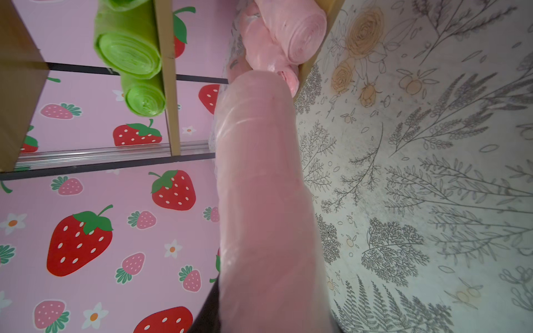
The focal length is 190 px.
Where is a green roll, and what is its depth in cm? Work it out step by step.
Location: (145, 100)
Edges: (143, 79), (144, 116)
Span in the image = √((144 − 143)² + (116 − 79)²) = 37 px
Actual span ≈ 4.7 cm
Depth = focal length × actual span ÷ span in the image = 190 × 4.7 ÷ 37 = 24.1 cm
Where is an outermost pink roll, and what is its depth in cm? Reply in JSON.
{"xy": [295, 19], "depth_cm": 19.4}
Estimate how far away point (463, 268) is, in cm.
13.7
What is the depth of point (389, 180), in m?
0.18
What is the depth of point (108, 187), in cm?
72.5
